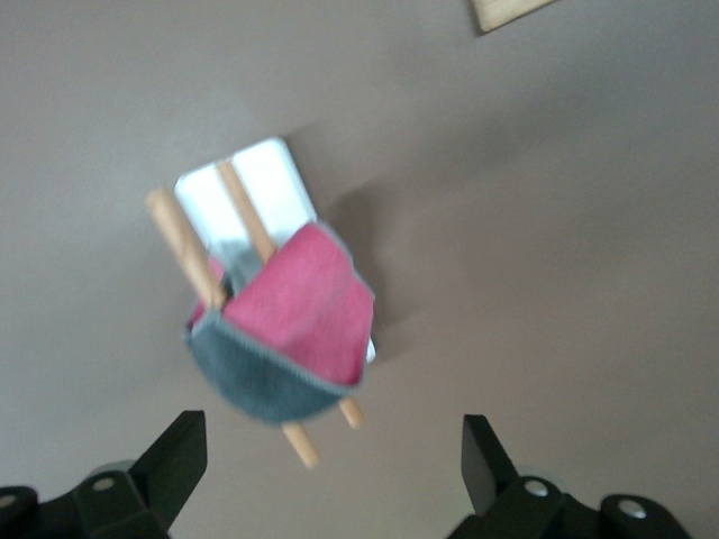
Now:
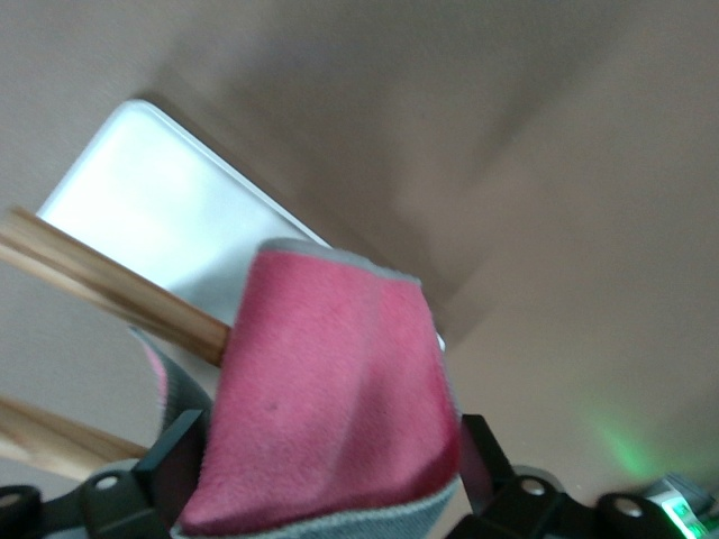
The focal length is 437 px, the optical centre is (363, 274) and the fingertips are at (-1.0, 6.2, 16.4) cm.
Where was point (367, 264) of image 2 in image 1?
[351, 261]
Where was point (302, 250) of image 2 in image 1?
[324, 232]
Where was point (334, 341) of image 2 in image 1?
[320, 280]
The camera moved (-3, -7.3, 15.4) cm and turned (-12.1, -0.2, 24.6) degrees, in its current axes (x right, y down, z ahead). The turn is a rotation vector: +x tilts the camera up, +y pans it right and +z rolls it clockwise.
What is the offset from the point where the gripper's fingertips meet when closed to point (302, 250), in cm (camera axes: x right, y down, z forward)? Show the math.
In image 1: (324, 232)
Lens distortion: small
With the camera's turn undone = (324, 232) rotated by (12.1, 0.2, -24.6) degrees = (289, 159)
Parallax in y = 159 − 250 = -91 px
Pixels from centre = 159 − 274 = -115 px
Depth = (focal length × move down − pixels from centre × move ahead) ÷ parallax = (437 × (-7.3) − (-115) × 15.4) ÷ (-91) = (-3190.1 − (-1771)) ÷ (-91) = -1419.1 ÷ (-91) = 15.6 cm
Right of the camera = (x − centre x) × depth ÷ focal length = (302 − 363) × 15.6 ÷ 437 = -2.2 cm
Down from the camera = (y − centre y) × depth ÷ focal length = (250 − 274) × 15.6 ÷ 437 = -0.9 cm
From the fingertips = (right, down, depth) − fingertips = (-2.2, -0.9, 15.6) − (-1.0, 6.2, 16.4) = (-1.2, -7.1, -0.8) cm
Between the fingers? no
